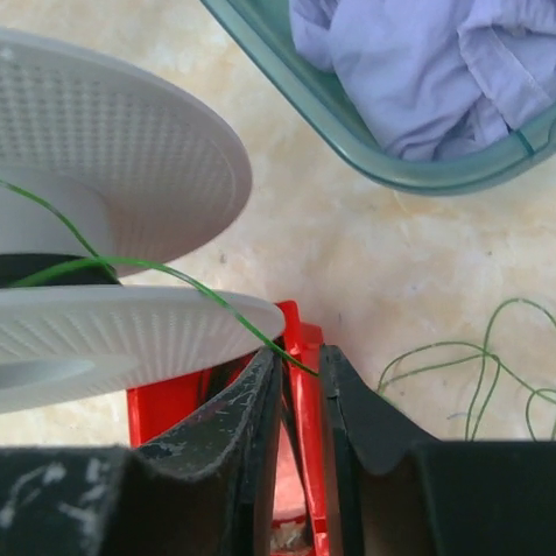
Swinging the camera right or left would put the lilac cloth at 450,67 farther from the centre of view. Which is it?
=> left
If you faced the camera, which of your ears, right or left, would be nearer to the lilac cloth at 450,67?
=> left
